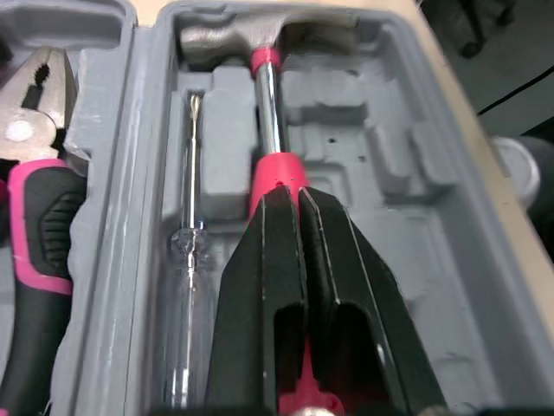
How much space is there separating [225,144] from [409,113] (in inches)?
3.06

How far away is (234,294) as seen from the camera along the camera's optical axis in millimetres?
63

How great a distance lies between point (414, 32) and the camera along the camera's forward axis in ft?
0.516

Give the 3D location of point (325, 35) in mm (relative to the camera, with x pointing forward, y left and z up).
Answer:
(156, -22, 79)

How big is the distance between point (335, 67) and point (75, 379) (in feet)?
0.492

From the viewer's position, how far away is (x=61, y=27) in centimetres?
14.5

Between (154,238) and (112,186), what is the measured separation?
25 millimetres

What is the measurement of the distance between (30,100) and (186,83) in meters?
0.056

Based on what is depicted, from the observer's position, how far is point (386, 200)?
4.87 inches

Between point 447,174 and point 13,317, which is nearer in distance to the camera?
point 13,317

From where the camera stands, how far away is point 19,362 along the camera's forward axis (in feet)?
0.268

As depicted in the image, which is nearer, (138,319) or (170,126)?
(138,319)

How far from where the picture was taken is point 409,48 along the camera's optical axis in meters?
0.154

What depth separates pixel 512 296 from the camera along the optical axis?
3.85 inches

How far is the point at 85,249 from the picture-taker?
9.6 centimetres

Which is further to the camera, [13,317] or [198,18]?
[198,18]

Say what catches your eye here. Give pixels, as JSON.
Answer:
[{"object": "slim clear-handled screwdriver", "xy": [186, 259]}]

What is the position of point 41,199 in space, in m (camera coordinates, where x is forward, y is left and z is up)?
(0.101, 0.071, 0.002)
